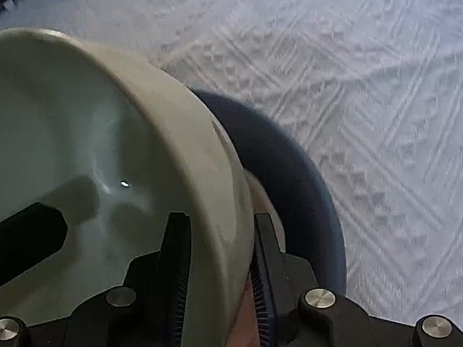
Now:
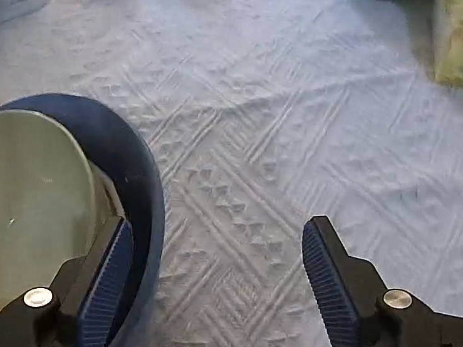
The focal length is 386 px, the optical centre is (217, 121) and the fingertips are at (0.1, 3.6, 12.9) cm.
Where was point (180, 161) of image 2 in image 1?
[308, 143]
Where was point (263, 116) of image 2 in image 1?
[393, 88]
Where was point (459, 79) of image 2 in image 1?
out of view
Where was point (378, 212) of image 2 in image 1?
out of view
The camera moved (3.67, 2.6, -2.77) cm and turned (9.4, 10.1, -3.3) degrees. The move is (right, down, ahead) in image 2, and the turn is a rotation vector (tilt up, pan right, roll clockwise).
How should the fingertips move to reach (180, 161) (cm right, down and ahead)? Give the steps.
In image 1: (308, 143)
Lens distortion: small
Corrected for the turn = (308, 143) rotated by (-9.4, -10.1, 3.3) degrees = (236, 210)
Parallax in x = 236 - 180 = 56 px
Pixels from centre = 236 - 217 = 19 px
Depth = (focal length * move right - pixels from centre * move ahead) / parallax = (386 * 3.67 - 19 * (-2.77)) / 56 = (1416.62 - (-52.63)) / 56 = 1469.25 / 56 = 26.2 cm
Right of the camera = (x - centre x) * depth / focal length = (180 - 217) * 26.2 / 386 = -2.5 cm
Down from the camera = (y - centre y) * depth / focal length = (161 - 121) * 26.2 / 386 = 2.7 cm
Offset = (right, down, depth) - fingertips = (-2.5, 2.7, 26.2) - (0.1, 3.6, 12.9) = (-2.6, -0.9, 13.3) cm
Between the fingers? no
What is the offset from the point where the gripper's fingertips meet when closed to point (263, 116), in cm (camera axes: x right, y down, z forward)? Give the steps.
In image 1: (393, 88)
Lens distortion: too large to triangulate
Depth by eye: about 26.5 cm
Right of the camera = (x - centre x) * depth / focal length = (263 - 217) * 26.5 / 386 = 3.2 cm
Down from the camera = (y - centre y) * depth / focal length = (116 - 121) * 26.5 / 386 = -0.3 cm
Offset = (right, down, depth) - fingertips = (3.2, -0.3, 26.5) - (0.1, 3.6, 12.9) = (3.1, -3.9, 13.6) cm
Between the fingers? no
